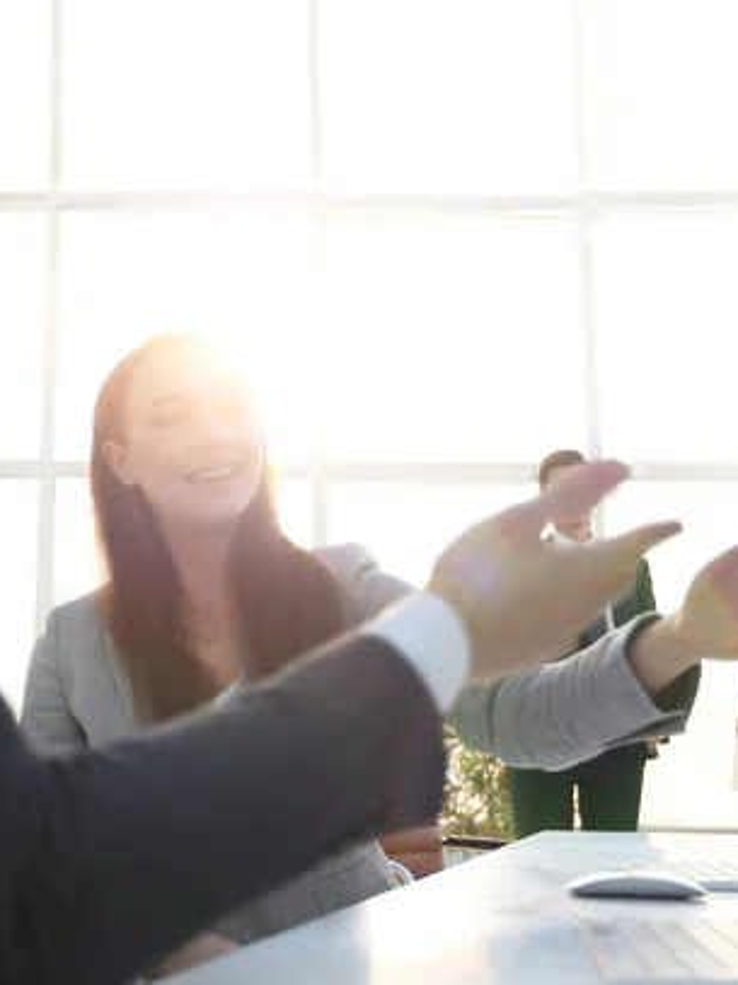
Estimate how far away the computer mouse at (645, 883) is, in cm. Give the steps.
Endpoints: (567, 886), (705, 890)
True span: about 11.7 cm
Span in pixels = sqrt((705 - 567)^2 + (890 - 886)^2) = 138 px
Focal length: about 1250 px
Distance = focal length * true span / span in pixels = 1250 * 11.7 / 138 = 106.0 cm
